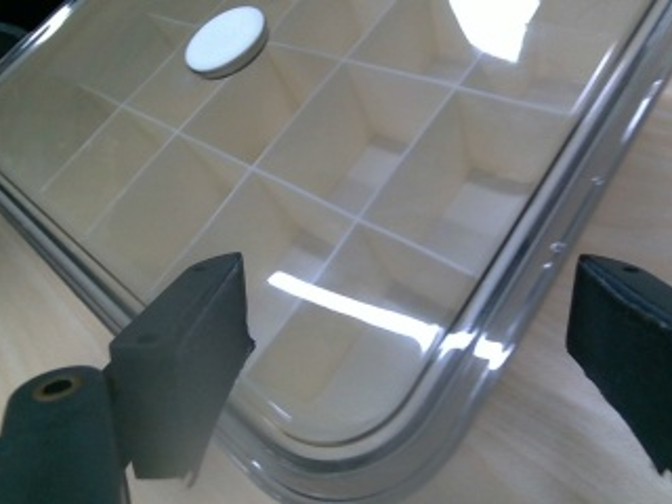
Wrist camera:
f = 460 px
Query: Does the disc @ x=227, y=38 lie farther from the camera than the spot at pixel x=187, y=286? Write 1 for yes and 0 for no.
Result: 1
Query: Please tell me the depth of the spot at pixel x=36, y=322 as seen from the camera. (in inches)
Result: It's about 11 inches away.
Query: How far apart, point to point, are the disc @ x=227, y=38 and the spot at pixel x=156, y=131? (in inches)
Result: It comes to 3 inches.
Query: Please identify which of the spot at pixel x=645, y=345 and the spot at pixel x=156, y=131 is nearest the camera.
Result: I'd say the spot at pixel x=645, y=345.
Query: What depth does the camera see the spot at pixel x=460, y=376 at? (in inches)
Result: Somewhere near 3 inches.
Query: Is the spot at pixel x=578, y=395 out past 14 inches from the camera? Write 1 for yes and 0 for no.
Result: 0
